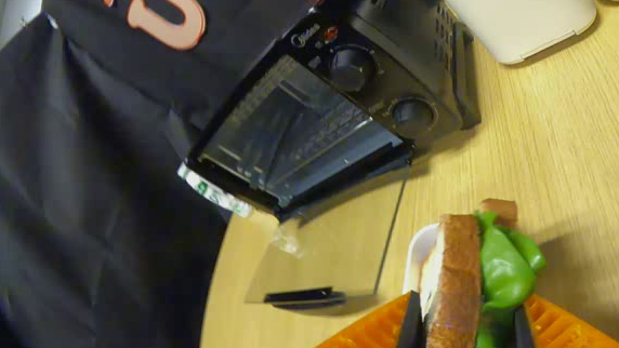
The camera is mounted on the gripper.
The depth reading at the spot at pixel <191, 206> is 1191 millimetres.
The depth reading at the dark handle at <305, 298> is 337 millimetres.
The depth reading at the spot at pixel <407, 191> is 343 millimetres.
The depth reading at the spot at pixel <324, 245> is 431 millimetres.
